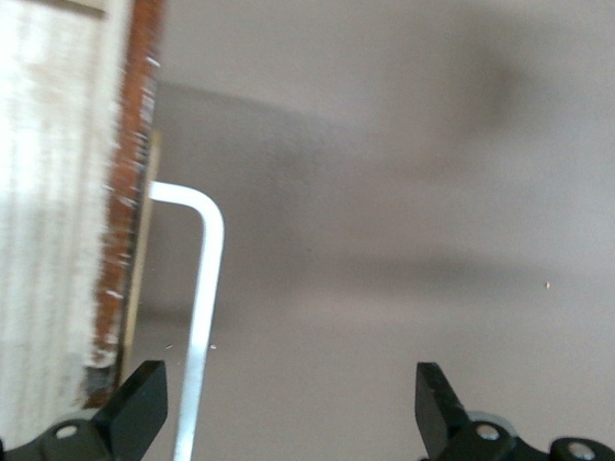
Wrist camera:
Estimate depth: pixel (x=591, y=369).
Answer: 43 cm
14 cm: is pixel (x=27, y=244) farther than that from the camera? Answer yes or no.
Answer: Yes
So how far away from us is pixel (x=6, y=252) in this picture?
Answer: 21 cm
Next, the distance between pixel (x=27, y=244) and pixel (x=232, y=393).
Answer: 19 cm
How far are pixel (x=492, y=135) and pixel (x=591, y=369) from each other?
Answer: 27 cm
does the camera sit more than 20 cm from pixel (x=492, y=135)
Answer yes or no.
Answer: Yes
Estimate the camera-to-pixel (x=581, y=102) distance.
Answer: 39 cm
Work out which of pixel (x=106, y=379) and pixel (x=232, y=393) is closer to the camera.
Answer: Pixel (x=106, y=379)
